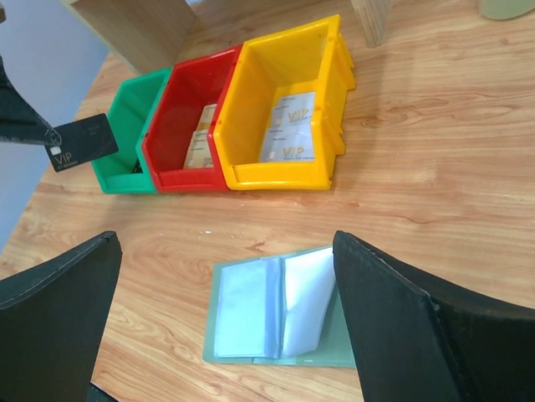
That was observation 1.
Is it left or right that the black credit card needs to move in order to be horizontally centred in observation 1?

right

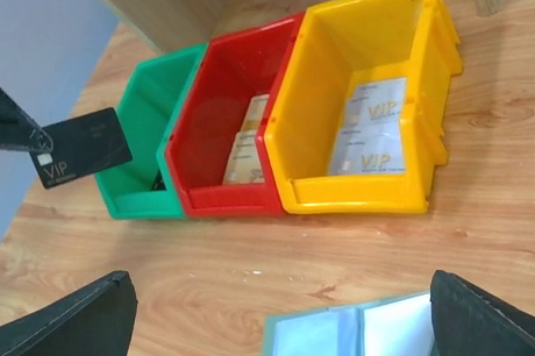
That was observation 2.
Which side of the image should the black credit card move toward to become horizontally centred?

right

